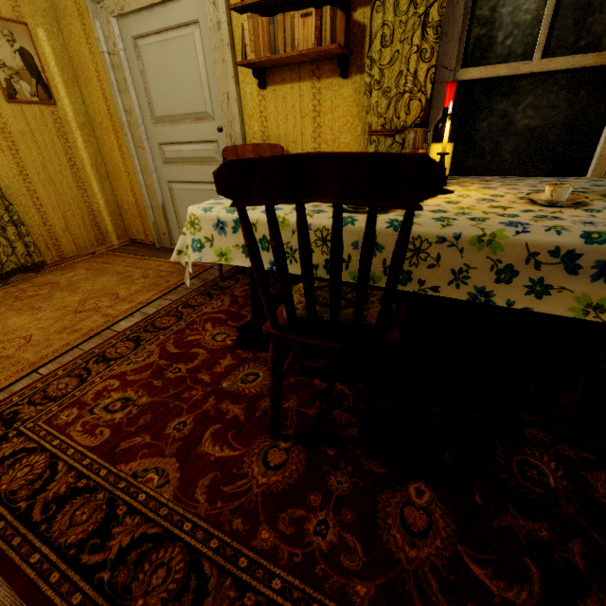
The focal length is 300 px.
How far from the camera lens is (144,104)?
3053 millimetres

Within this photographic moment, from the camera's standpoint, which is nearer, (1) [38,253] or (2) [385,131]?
(2) [385,131]

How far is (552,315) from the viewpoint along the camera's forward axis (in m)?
2.05

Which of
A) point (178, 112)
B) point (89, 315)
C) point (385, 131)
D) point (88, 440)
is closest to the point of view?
point (88, 440)

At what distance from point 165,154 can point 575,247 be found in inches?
140

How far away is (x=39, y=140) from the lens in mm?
3033

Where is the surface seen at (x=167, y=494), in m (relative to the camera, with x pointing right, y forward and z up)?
(-0.50, 1.12, -0.71)

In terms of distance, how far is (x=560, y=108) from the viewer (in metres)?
1.79

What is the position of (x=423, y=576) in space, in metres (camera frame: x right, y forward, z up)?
(0.35, 0.88, -0.80)

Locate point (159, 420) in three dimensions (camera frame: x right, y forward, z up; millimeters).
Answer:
(-674, 1423, -554)

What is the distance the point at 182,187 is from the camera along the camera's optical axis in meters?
3.33

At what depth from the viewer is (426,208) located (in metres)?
1.21

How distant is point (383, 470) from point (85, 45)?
4407 millimetres

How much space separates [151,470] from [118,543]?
0.25 metres

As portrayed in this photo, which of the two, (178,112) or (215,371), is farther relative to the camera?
(178,112)

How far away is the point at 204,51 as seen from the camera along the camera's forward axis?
2559mm

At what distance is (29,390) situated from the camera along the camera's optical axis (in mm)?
1642

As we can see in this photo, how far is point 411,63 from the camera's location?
1820 millimetres

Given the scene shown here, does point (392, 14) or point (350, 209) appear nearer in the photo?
point (350, 209)

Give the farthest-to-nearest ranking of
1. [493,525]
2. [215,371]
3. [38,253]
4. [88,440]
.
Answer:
[38,253]
[215,371]
[88,440]
[493,525]

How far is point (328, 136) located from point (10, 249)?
10.3 feet

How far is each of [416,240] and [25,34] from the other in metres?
4.12

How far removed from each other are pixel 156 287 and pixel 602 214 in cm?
289
